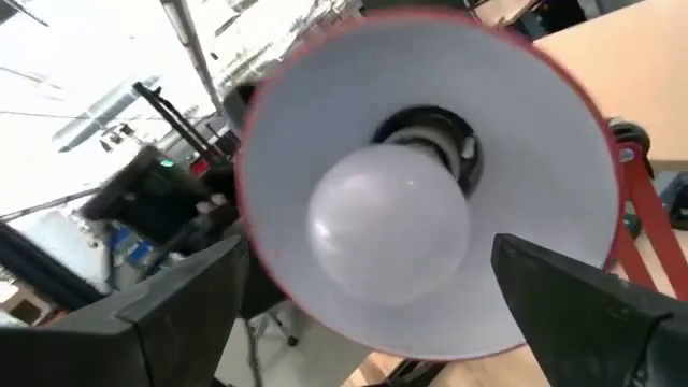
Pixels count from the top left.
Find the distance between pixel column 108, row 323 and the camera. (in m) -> 0.06 metres
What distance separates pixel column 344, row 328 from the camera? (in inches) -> 5 inches
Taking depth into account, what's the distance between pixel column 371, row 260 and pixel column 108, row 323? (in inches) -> 3 inches
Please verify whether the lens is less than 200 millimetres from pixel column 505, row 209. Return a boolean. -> true
